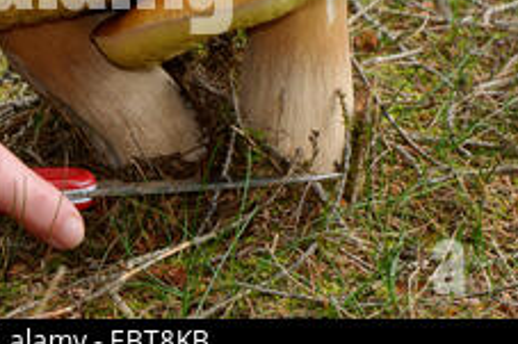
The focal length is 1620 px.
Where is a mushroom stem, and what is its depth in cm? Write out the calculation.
Pixel: (103, 92)
Opposite edges: (7, 30), (201, 156)
Size in the image = sqrt((201 - 7)^2 + (156 - 30)^2) = 231 px
Real size ≈ 8.5 cm
Depth = focal length * real size / size in the image = 1620 * 8.5 / 231 = 59.6 cm
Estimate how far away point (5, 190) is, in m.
0.541
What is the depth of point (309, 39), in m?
0.580
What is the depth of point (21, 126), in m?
0.658
